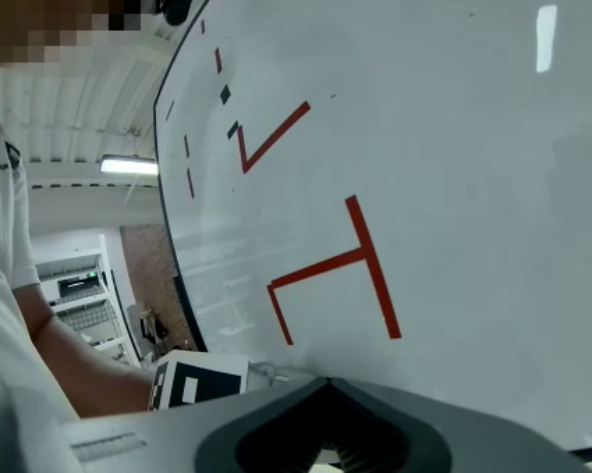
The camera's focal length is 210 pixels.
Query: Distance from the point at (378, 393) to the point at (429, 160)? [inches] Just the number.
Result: 5.5
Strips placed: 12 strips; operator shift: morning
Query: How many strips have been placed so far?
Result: 12 strips
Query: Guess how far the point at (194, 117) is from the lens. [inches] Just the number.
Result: 14.7
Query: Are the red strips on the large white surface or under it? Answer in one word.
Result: On
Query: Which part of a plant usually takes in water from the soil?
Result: The roots
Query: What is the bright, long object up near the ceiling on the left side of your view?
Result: A ceiling light
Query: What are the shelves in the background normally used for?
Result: They are used for storing and holding things.
